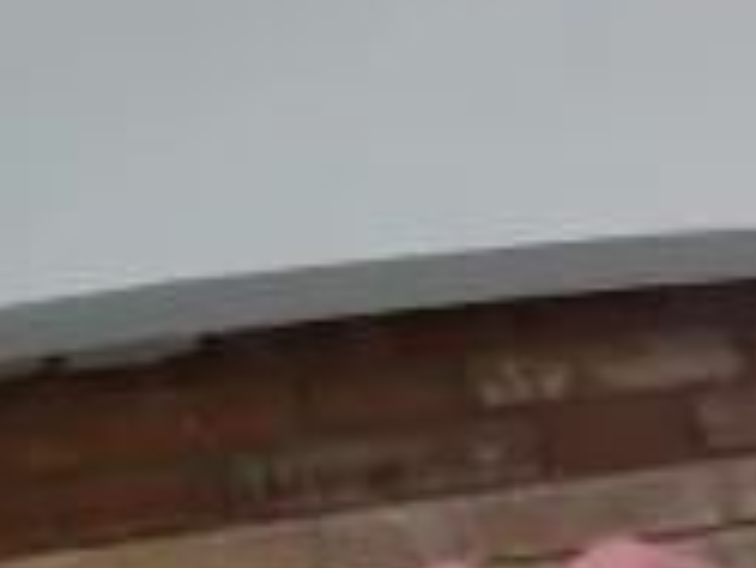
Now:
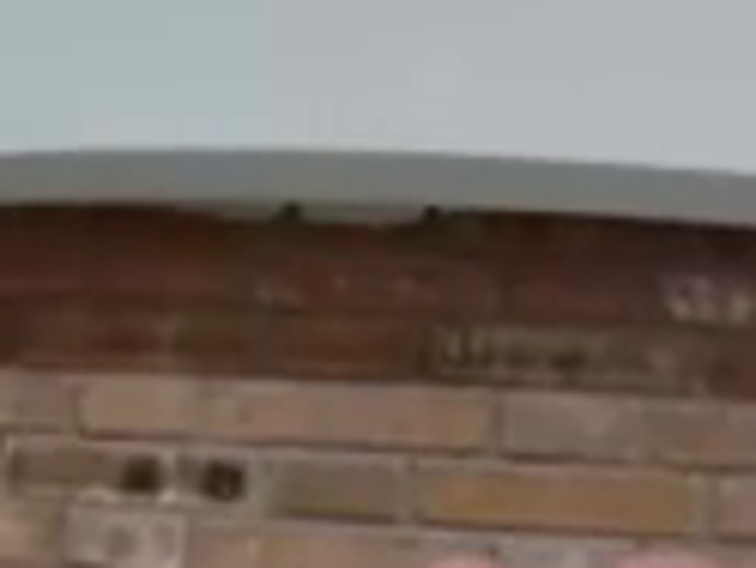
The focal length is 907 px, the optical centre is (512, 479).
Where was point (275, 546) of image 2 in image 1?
out of view
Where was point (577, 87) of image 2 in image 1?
[339, 182]
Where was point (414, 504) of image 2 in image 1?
out of view
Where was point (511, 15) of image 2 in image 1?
[255, 114]
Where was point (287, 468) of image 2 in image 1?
out of view
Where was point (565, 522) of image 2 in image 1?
out of view
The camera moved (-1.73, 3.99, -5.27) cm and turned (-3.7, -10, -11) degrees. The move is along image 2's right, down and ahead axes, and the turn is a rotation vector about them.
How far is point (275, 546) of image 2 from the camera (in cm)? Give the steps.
Match in image 1: out of view, so can't triangulate
Depth by eye ≈ 70.9 cm
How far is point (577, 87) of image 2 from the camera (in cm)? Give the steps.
Match in image 1: (339, 182)
Lens distortion: too large to triangulate
Depth by eye ≈ 61.4 cm
